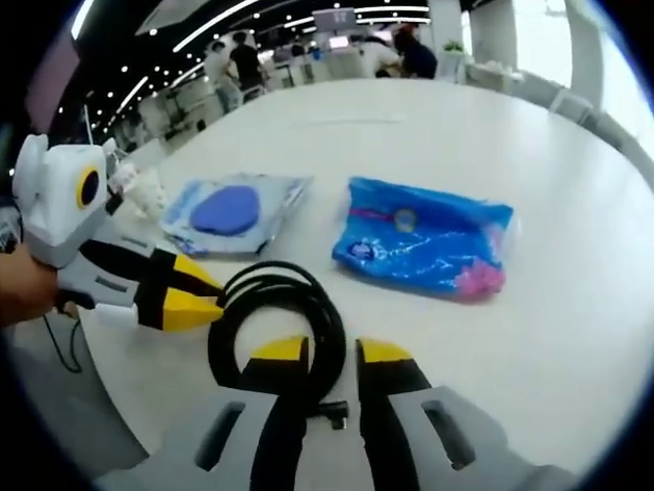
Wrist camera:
- In this picture, how far from the camera is the blue packet at [424, 235]?
- approx. 16 cm
- Looking at this photo, what's the depth of point [212, 199]?
- approx. 26 cm
- The blue packet at [424, 235] to point [221, 104], how far?
- approx. 368 cm
- Say whether point [334, 387] sits closer to the lens than point [382, 257] does. Return a boolean.
- true
- Could you estimate how far point [497, 125] is from the camera?
- approx. 31 cm
- Checking: how far is point [509, 279] from my camera right now?
- approx. 13 cm
- What distance separates point [221, 104] from the camera?
- approx. 261 cm
- What's the distance from my viewpoint to point [362, 54]?
- approx. 138 cm
